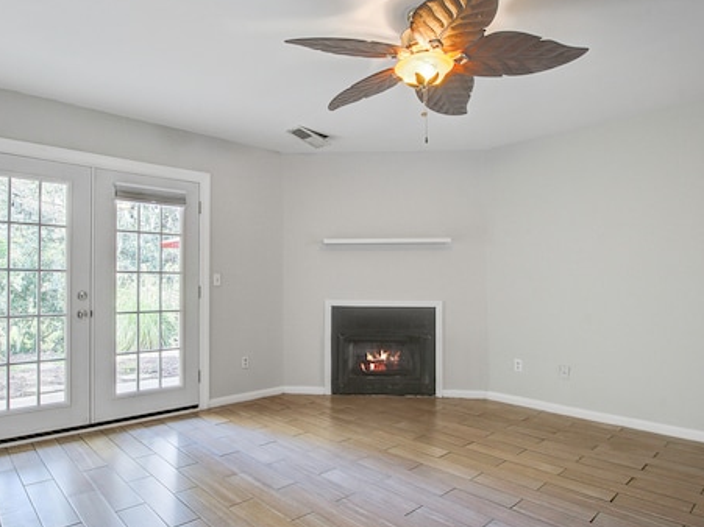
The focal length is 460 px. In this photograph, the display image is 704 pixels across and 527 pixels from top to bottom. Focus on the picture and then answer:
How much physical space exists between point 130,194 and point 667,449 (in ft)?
14.5

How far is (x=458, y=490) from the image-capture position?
101 inches

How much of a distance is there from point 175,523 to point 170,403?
75.1 inches

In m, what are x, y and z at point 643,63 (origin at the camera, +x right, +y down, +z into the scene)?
(1.76, -1.22, 3.06)

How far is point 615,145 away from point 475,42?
2508 mm

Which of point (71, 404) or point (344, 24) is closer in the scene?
point (344, 24)

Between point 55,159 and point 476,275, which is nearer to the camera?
point 55,159

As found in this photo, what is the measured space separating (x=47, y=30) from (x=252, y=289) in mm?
2681

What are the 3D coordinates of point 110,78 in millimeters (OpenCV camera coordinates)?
(-1611, -1227, 2938)

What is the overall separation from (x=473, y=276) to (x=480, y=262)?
16 centimetres

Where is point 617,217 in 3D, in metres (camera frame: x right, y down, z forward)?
(2.18, -0.37, 4.07)

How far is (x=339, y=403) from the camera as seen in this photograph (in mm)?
4379

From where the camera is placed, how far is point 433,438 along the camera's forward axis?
342 cm

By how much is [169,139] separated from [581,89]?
321 cm

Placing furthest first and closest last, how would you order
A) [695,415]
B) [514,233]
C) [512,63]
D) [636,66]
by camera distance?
1. [514,233]
2. [695,415]
3. [636,66]
4. [512,63]

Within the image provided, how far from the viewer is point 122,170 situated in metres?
3.57

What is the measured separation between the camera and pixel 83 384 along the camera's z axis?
129 inches

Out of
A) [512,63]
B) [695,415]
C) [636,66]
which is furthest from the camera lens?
[695,415]

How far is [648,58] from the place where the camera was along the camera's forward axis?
3.01 meters

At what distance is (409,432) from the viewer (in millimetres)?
3546

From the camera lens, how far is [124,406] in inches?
137

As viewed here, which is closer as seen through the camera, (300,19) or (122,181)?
(300,19)

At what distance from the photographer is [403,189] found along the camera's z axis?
4881 mm
